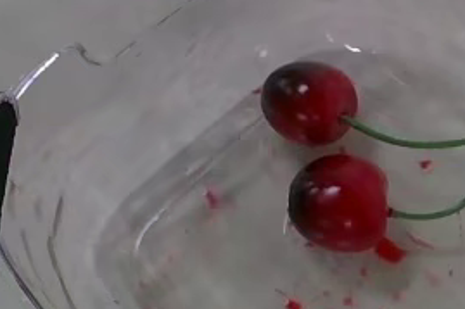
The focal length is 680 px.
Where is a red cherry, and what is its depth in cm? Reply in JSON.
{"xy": [306, 95], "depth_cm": 21.3}
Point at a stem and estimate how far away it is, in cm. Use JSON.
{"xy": [410, 216], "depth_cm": 20.4}
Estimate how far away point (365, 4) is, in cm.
25.4
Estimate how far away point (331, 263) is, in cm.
20.8
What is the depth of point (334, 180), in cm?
19.8
